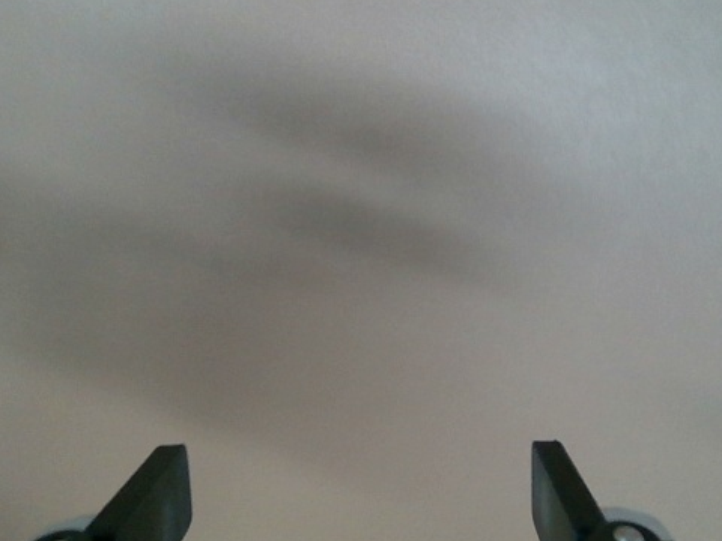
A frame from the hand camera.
| the spot at pixel column 134, row 80 distance to camera | 39.7 cm |
| 3D dist the spot at pixel column 44, row 95 to the spot at pixel column 205, row 341 | 20.8 cm |
| closer: the spot at pixel column 104, row 202 or the spot at pixel column 352, row 30 | the spot at pixel column 352, row 30 |
| closer to camera (the spot at pixel column 694, row 202 vs the spot at pixel column 205, row 341) | the spot at pixel column 694, row 202 |
